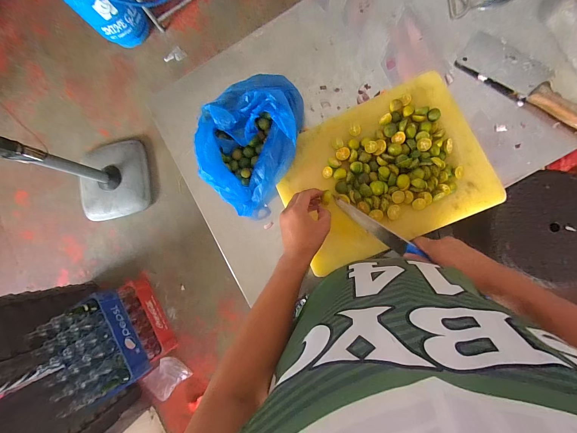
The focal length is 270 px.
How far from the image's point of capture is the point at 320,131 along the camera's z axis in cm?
57.6

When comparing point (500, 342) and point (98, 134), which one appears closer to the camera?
point (500, 342)

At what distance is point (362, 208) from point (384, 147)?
13.1 centimetres

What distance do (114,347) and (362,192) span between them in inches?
47.76

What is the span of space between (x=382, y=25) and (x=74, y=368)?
152.3 centimetres

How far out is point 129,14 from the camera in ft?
4.53

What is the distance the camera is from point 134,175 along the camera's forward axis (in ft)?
4.89

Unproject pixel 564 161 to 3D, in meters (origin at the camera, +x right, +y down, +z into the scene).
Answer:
(0.929, -0.184, 0.898)

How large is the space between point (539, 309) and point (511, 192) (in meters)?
0.49

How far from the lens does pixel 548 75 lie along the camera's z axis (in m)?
0.53

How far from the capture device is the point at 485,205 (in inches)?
20.20

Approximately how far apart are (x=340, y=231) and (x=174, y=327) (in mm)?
1258

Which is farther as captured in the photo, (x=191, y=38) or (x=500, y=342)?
(x=191, y=38)

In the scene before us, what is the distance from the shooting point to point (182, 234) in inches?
58.08

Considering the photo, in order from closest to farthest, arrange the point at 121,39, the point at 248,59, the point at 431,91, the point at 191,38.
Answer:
the point at 431,91, the point at 248,59, the point at 121,39, the point at 191,38

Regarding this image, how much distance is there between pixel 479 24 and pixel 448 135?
10.68 inches

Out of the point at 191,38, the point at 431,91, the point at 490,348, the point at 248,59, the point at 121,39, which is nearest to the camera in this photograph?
the point at 490,348

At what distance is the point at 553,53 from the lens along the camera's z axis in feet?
2.04

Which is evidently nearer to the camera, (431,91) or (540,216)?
(431,91)

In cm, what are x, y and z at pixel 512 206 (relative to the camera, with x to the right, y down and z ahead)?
(59.2, -2.5, 70.5)

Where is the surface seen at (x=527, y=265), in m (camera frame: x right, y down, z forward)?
(0.630, 0.130, 0.703)

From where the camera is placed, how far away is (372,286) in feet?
0.97

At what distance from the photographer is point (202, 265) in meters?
1.42
